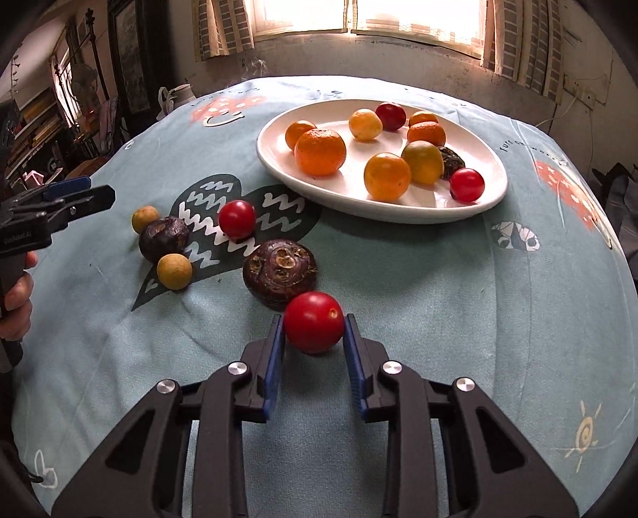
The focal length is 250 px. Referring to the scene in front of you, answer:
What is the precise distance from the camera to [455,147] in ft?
0.785

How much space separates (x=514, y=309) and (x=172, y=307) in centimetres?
22.8

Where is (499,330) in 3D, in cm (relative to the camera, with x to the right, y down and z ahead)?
(10.8, 4.2, 11.1)

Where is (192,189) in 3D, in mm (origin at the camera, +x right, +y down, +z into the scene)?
(-128, -73, 224)

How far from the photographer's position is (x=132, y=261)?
0.174 metres

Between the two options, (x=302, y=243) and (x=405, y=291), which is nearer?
(x=405, y=291)

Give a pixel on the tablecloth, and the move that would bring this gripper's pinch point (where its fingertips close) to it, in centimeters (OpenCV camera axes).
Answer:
[459, 319], offset (8.0, -0.3, -1.0)

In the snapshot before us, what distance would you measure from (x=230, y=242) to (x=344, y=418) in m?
0.144

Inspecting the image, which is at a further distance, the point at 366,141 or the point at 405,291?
the point at 366,141

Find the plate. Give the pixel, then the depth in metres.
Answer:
[399,209], 0.139 metres

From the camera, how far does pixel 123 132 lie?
130.9 cm

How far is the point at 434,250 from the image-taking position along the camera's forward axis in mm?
155

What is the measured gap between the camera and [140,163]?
0.908ft

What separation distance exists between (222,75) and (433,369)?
1.531 metres

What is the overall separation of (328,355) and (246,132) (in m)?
0.300

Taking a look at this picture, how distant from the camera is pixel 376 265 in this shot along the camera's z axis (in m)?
0.156

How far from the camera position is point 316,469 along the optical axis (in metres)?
0.082

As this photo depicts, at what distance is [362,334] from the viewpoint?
0.126m

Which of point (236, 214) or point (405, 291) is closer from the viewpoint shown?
point (405, 291)
